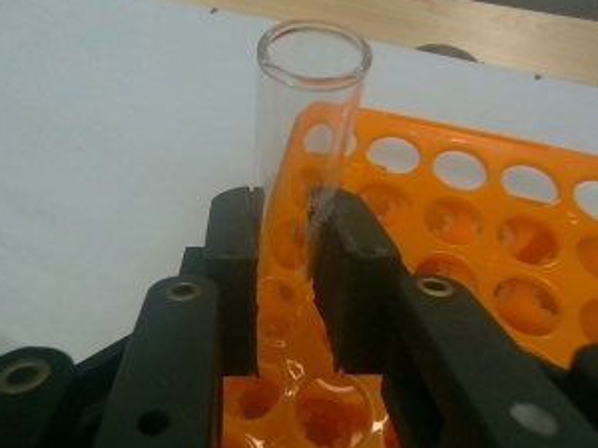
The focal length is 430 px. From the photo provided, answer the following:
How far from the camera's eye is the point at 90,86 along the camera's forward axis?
0.797 feet

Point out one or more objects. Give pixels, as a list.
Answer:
- clear glass test tube (307, 140)

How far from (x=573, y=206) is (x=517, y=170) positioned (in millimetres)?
22

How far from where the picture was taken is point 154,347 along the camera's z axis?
0.059m

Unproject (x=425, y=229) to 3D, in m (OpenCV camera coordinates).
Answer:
(0.039, 0.002, 0.142)

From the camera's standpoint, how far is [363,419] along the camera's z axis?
110 mm

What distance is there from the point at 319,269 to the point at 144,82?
203 millimetres

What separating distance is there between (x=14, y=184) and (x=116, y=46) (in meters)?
0.115

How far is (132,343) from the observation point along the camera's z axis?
59 millimetres

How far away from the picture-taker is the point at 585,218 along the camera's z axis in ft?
0.483

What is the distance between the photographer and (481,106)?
0.805 feet

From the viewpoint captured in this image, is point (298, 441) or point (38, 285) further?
point (38, 285)

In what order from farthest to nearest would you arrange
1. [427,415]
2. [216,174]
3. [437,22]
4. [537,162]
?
[437,22] > [216,174] > [537,162] > [427,415]

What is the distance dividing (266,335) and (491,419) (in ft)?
0.244

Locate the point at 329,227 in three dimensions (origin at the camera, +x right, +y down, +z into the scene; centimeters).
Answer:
(0.6, 0.1, 8.8)

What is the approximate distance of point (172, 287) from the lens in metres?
0.074

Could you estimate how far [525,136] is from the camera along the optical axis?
0.236m

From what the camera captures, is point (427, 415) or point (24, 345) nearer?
point (427, 415)
